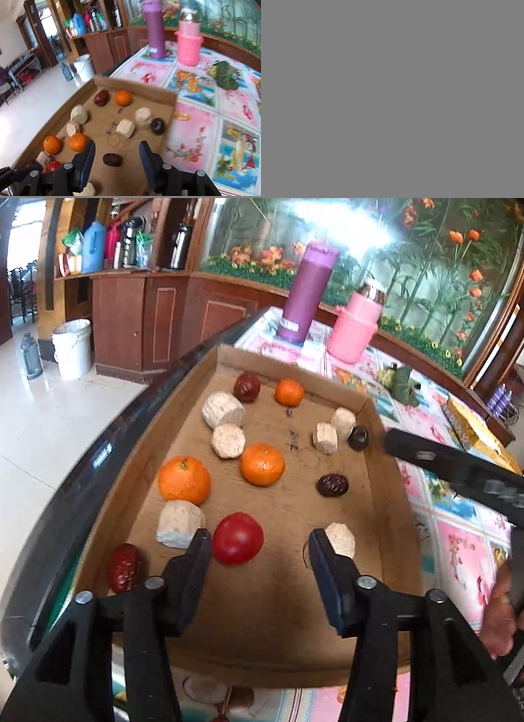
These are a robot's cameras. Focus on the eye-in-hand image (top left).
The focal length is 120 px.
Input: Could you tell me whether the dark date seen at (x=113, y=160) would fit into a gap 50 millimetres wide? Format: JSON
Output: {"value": true}
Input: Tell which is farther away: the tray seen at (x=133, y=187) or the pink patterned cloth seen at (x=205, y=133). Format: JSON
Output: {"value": "pink patterned cloth"}
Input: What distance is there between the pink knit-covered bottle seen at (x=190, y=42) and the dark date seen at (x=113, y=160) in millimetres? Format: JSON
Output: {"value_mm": 360}
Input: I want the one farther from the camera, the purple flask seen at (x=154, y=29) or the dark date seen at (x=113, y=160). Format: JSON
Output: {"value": "purple flask"}
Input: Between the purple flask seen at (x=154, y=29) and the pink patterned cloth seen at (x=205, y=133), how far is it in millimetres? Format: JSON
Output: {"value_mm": 333}
